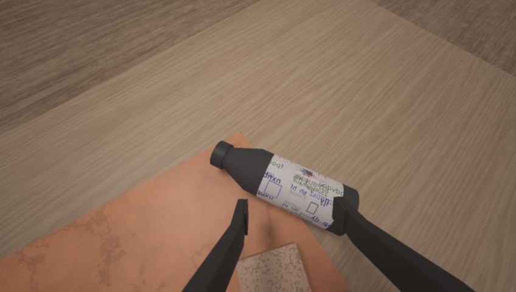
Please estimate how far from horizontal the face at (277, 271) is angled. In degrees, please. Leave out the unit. 0
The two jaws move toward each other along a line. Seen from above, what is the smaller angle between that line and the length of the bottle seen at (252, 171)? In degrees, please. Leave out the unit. 26
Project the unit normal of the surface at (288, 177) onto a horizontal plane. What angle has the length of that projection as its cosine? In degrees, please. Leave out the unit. 89
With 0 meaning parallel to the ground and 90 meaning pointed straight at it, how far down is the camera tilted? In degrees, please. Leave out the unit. 65
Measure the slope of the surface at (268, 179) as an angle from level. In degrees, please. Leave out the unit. 22
